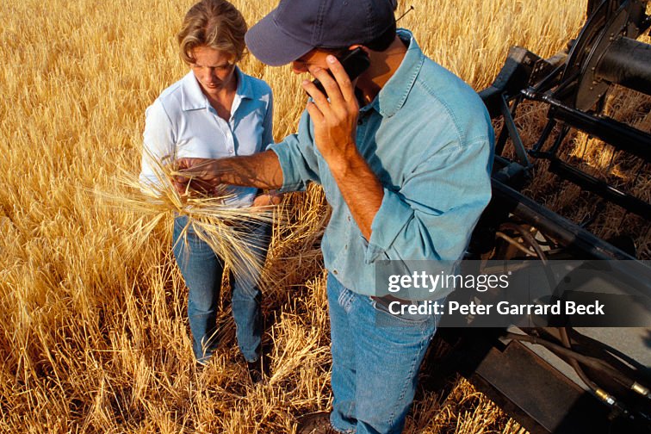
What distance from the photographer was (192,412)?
2.14 m

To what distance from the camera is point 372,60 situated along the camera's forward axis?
128 centimetres

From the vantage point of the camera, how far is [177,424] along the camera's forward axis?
6.96 feet

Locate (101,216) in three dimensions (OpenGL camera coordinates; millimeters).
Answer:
(-1195, 3, -2553)

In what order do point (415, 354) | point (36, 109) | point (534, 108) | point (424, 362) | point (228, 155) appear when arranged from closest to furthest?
point (415, 354), point (228, 155), point (424, 362), point (36, 109), point (534, 108)

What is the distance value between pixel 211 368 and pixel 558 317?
155 centimetres

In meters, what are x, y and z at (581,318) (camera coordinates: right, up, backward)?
(1.10, -0.43, -2.25)

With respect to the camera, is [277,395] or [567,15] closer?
[277,395]

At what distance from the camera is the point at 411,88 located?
126 cm

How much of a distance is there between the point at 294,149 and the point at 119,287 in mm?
1370

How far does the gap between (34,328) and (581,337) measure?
7.86ft

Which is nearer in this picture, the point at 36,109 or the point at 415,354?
the point at 415,354

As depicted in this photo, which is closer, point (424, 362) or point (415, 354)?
point (415, 354)

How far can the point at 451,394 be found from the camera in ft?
7.76

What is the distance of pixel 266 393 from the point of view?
2299 millimetres

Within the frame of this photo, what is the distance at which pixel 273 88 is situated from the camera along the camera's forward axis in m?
3.68

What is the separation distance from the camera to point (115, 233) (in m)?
2.49

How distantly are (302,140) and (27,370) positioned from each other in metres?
1.63

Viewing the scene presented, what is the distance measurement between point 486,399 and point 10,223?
2.52 meters

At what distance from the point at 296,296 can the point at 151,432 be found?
39.5 inches

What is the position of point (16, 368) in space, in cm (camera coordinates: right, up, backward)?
(-140, -68, -217)

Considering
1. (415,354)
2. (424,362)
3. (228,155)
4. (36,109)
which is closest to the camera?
(415,354)

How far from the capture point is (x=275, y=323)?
262 centimetres
